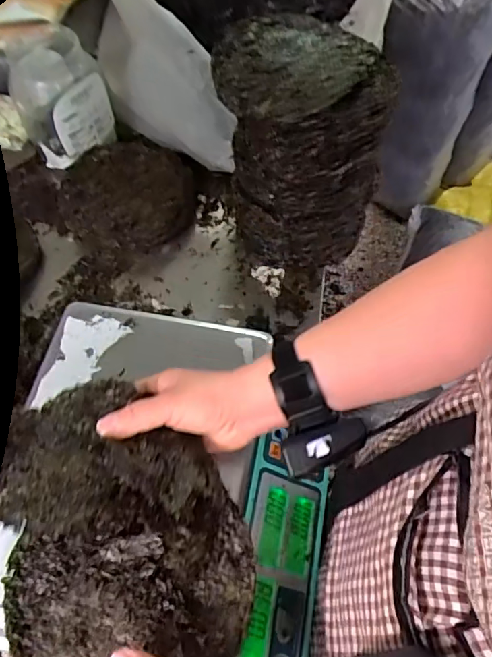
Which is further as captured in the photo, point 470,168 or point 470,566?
point 470,168

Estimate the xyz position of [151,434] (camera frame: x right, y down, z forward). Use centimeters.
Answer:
(-7.7, 8.6, 42.5)

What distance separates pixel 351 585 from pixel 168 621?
0.464 feet

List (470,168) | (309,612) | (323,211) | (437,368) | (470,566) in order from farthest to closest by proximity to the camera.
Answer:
1. (470,168)
2. (323,211)
3. (309,612)
4. (437,368)
5. (470,566)

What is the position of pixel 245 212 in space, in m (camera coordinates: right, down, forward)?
(-0.001, -0.176, 0.793)

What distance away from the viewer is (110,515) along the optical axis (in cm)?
38.8

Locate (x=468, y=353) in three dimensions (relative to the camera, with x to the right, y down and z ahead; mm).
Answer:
(161, 18, 380)

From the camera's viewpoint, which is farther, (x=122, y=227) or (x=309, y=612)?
(x=122, y=227)

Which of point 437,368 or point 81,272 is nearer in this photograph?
point 437,368

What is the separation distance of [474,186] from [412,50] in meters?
0.635

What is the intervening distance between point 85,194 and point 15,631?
0.635 m

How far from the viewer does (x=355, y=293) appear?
1580mm

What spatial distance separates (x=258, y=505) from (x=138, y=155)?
24.18 inches

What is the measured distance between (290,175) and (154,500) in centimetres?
45.8

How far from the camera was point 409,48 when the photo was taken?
1.138 metres

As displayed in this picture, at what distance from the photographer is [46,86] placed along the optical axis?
80.3 centimetres

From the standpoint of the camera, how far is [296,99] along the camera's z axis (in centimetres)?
60.4

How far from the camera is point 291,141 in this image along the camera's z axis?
636 mm

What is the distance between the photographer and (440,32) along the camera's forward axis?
1.097 m

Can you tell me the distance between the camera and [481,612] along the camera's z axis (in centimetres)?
22.0

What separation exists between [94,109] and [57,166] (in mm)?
121

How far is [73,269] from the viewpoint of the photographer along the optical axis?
83.3cm

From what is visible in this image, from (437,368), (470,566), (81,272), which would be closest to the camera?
(470,566)
